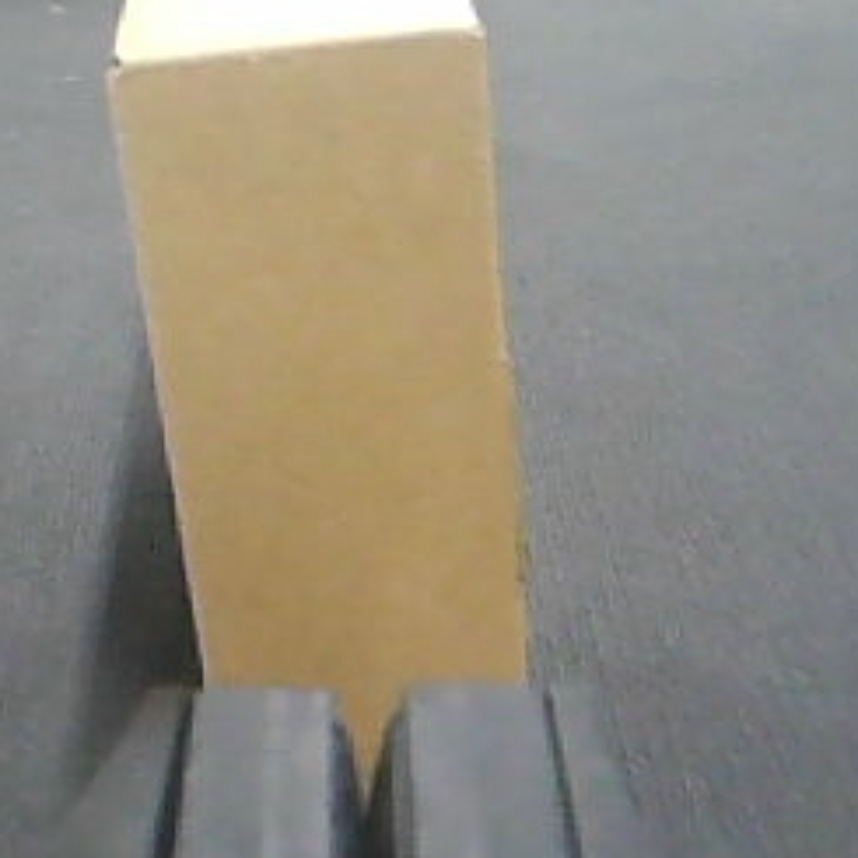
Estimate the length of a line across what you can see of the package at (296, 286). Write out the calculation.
Real size ~ 5.1 cm
Opposite edges: (145, 300), (498, 268)
Apparent size = sqrt((498 - 145)**2 + (300 - 268)**2) = 354 px
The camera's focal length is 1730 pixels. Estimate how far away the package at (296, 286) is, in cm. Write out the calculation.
Distance = focal length * real size / apparent size = 1730 * 5.1 / 354 = 24.9 cm
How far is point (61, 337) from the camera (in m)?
0.502
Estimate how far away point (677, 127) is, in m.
0.663
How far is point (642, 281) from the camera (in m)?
0.530
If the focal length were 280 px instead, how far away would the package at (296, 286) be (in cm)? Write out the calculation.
Distance = focal length * real size / apparent size = 280 * 5.1 / 354 = 4.0 cm
